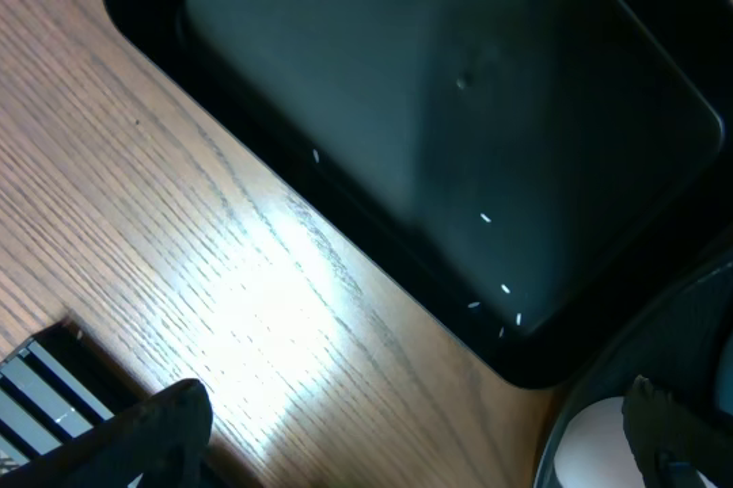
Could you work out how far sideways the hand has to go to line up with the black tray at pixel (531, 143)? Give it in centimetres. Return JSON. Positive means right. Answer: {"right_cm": 5.9}
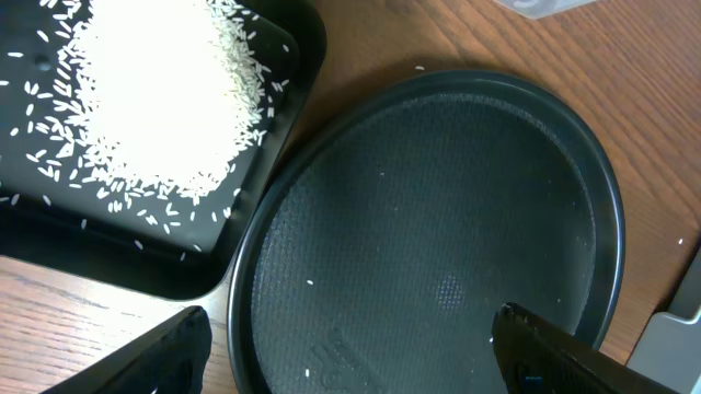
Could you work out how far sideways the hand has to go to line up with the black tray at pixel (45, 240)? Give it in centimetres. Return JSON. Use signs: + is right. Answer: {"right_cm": -17.6}
